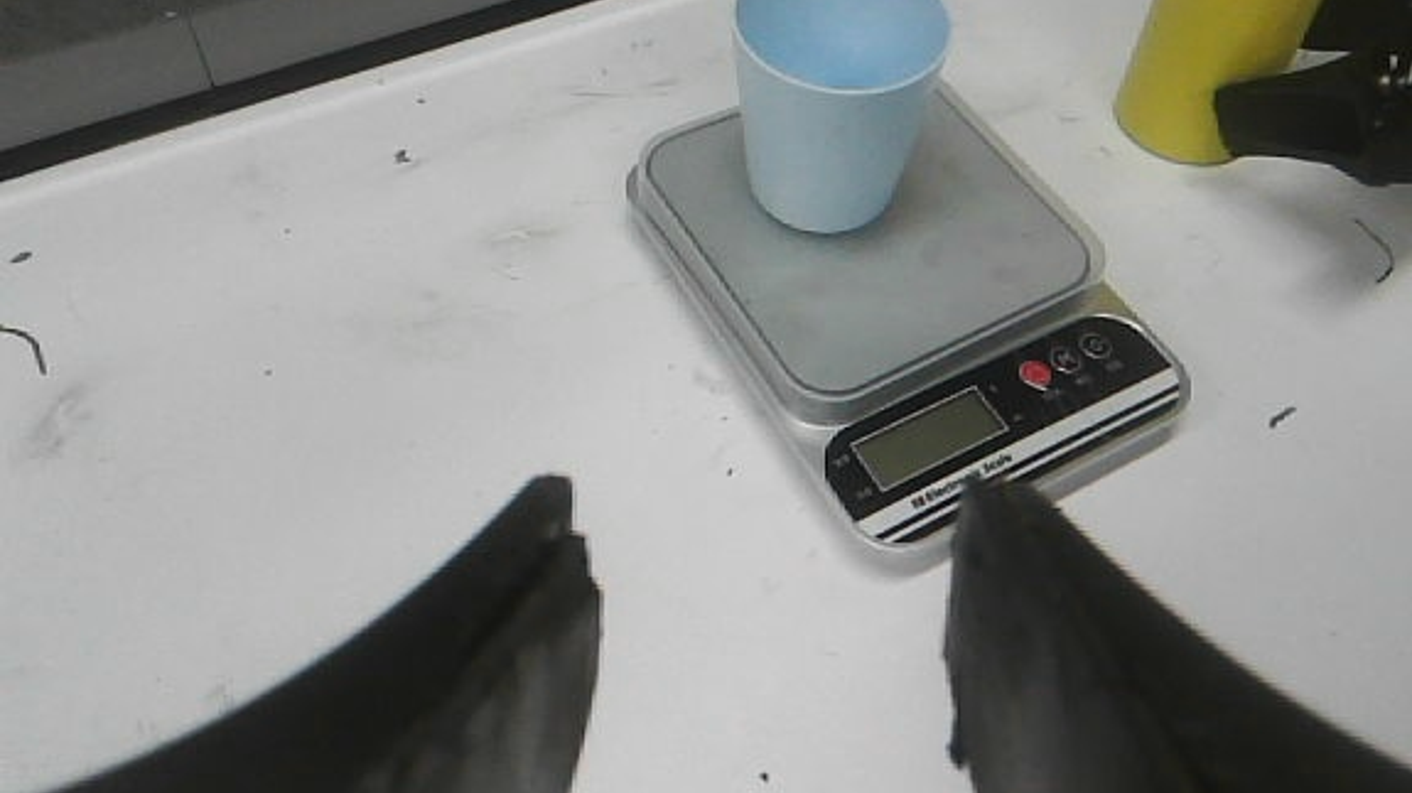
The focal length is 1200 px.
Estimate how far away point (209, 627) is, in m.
0.382
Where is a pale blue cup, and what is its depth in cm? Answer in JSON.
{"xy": [843, 33], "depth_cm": 44.1}
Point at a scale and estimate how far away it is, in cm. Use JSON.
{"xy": [936, 347], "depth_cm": 42.7}
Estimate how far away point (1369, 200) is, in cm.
54.0
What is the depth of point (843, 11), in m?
0.437
